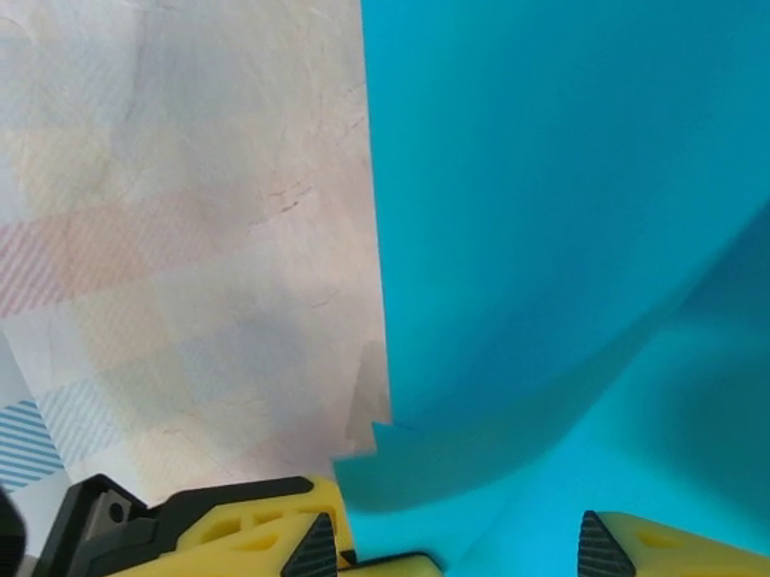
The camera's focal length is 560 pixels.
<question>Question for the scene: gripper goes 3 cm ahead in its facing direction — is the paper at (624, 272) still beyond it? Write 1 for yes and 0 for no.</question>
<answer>0</answer>
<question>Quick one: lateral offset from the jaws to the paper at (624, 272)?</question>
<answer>2.8 cm to the right</answer>
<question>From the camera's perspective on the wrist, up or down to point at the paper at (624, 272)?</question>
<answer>up</answer>
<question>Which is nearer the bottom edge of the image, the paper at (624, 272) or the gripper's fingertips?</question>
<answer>the gripper's fingertips</answer>
